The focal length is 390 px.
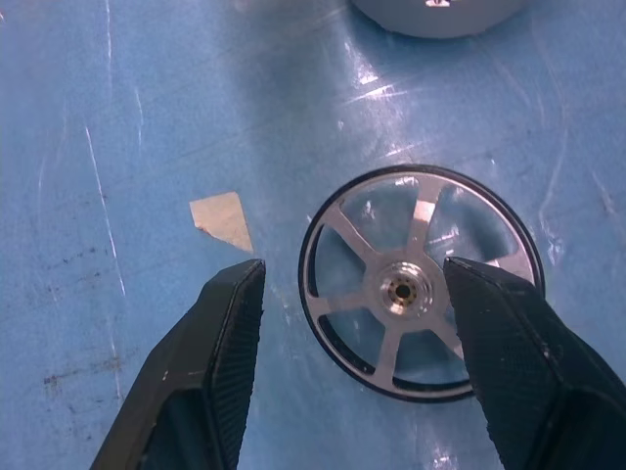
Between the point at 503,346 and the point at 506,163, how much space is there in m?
0.098

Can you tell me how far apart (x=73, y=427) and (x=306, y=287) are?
14.9 centimetres

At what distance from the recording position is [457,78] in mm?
154

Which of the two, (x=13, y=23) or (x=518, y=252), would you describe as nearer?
(x=518, y=252)

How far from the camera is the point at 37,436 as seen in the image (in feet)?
0.651

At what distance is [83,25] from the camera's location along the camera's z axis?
7.65 inches

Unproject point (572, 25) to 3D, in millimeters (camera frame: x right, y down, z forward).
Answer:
(100, -83, 147)

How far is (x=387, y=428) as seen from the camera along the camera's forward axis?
0.158 metres

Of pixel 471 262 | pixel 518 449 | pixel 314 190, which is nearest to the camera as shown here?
pixel 518 449

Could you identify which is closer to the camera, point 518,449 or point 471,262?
point 518,449

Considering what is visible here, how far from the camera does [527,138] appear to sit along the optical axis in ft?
0.485

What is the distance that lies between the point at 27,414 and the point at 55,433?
0.064ft

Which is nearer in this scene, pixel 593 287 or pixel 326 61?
pixel 593 287

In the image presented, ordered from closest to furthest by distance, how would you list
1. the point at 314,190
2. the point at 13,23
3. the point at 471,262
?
the point at 471,262 → the point at 314,190 → the point at 13,23

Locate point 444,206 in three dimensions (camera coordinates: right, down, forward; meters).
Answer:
(0.052, -0.013, 0.154)

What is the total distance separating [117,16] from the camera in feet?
0.624

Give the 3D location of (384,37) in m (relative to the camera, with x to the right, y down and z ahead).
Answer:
(0.029, -0.086, 0.161)

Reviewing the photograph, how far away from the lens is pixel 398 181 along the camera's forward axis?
0.515ft

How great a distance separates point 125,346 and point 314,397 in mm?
96

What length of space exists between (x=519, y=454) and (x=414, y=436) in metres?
0.096

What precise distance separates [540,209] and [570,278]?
0.093 feet

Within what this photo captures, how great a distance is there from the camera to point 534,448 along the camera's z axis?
2.56 inches

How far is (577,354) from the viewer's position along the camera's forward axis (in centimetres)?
6.3
